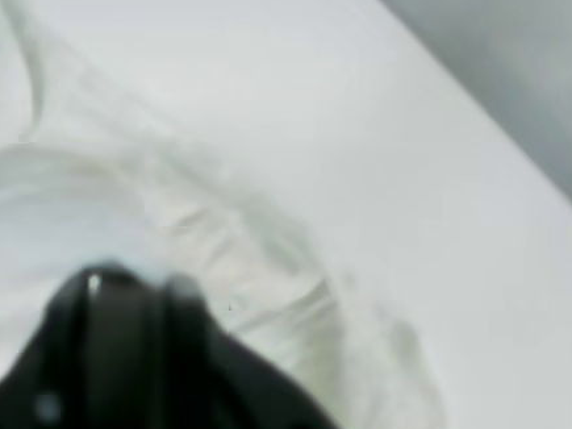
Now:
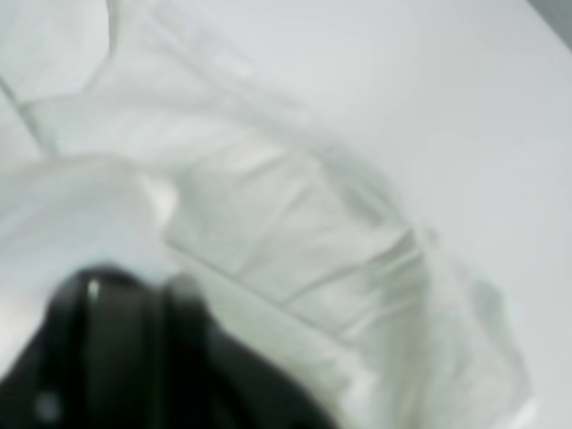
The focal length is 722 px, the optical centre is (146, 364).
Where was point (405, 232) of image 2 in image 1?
[322, 278]
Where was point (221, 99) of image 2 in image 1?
[142, 157]
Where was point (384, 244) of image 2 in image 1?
[302, 290]
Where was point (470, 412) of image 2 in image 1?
out of view
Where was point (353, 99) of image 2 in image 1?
[270, 152]
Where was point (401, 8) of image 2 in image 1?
[315, 65]
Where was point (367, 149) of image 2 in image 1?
[284, 199]
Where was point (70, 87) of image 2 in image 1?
out of view
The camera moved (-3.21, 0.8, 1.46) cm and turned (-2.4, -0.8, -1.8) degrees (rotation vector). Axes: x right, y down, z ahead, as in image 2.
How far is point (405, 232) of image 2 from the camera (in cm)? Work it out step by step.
Same point in image 1: (322, 278)
Lens distortion: small
Without the rotation = (322, 278) rotated by (2.4, 0.8, 1.8) degrees = (337, 253)
Disparity in x = 337 - 405 = -68 px
Pixels from centre = 337 - 146 = 191 px
Depth = (focal length * move right - pixels from centre * move ahead) / disparity = (722 * (-3.21) - 191 * 1.46) / (-68) = (-2317.62 - 278.86) / (-68) = -2596.48 / (-68) = 38.2 cm
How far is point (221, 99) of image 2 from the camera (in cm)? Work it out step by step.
Same point in image 1: (142, 157)
Lens distortion: small
Without the rotation = (142, 157) rotated by (2.4, 0.8, 1.8) degrees = (159, 124)
Disparity in x = 159 - 221 = -62 px
Pixels from centre = 159 - 146 = 13 px
Depth = (focal length * move right - pixels from centre * move ahead) / disparity = (722 * (-3.21) - 13 * 1.46) / (-62) = (-2317.62 - 18.98) / (-62) = -2336.6 / (-62) = 37.7 cm
